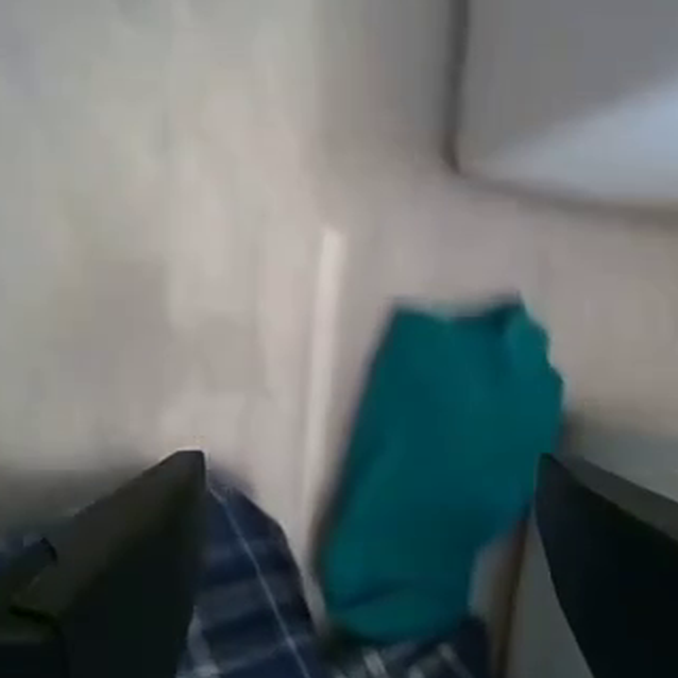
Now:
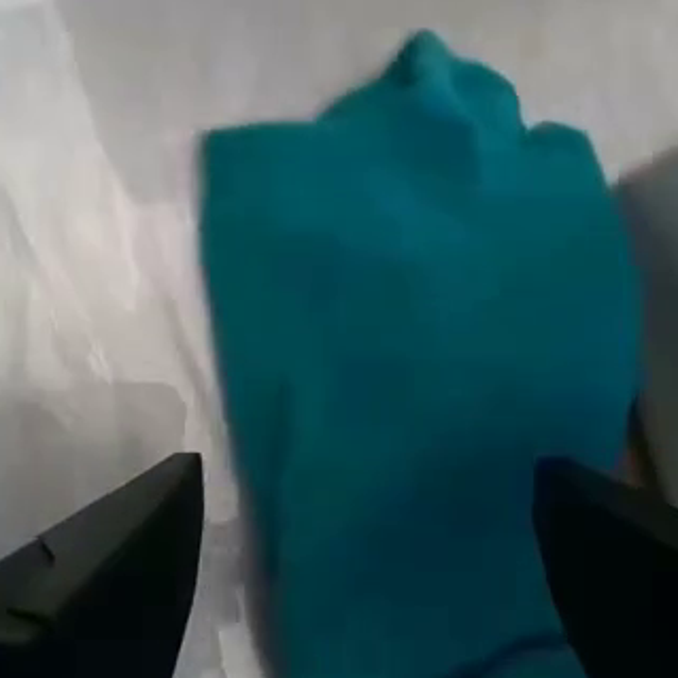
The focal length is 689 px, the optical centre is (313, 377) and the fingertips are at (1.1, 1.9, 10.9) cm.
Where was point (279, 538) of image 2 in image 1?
[348, 502]
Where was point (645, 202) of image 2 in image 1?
[578, 427]
